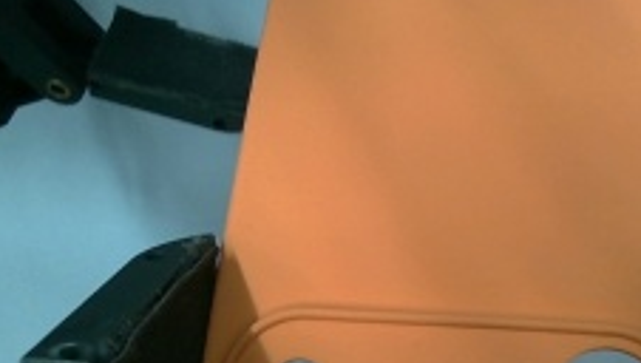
The distance between the lens and the point at [574, 109] is 9.1 cm.
The distance from the camera to the point at [307, 310] comes out to 8.3 cm.
Looking through the camera, the point at [435, 338] is about 7.8 cm away.
Depth-wise, of the point at [591, 182] and the point at [72, 123], the nearer is the point at [591, 182].
The segment joining the point at [608, 7] and the point at [438, 231] has a length of 4.9 cm.
The distance from the point at [307, 310] to the point at [574, 109] is 5.0 cm.
In the real scene, the point at [72, 123] and the point at [591, 182] are separated by 17.3 cm, point to point.
The depth at the point at [438, 231] is 8.5 cm.
